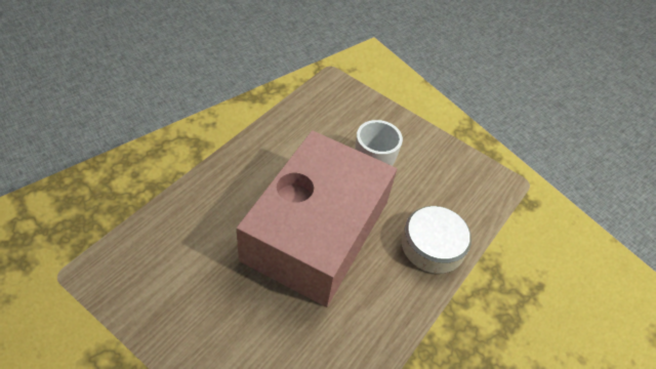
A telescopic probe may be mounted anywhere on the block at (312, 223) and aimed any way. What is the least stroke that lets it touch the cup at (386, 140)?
2 cm.
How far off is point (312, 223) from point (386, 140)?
21 cm.
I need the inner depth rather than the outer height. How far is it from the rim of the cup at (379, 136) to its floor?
6 cm.
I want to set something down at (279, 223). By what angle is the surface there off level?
0 degrees.
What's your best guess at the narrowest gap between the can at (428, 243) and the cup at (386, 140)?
8 cm.
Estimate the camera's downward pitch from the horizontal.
52 degrees.
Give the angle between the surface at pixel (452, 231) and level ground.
0 degrees.
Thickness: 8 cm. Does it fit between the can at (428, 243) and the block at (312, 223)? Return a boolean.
False
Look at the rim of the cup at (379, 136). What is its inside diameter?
5 cm.
